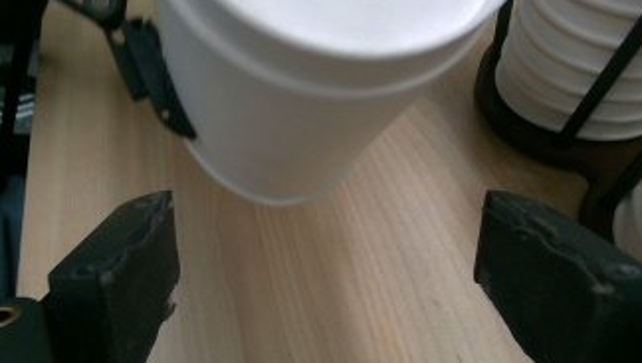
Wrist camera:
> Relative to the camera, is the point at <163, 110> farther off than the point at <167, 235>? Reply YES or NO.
YES.
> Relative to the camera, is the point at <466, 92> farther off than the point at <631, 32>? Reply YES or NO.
YES.
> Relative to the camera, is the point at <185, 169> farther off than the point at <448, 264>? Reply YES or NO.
YES.
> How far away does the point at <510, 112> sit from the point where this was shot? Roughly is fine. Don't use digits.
Twenty-four centimetres.
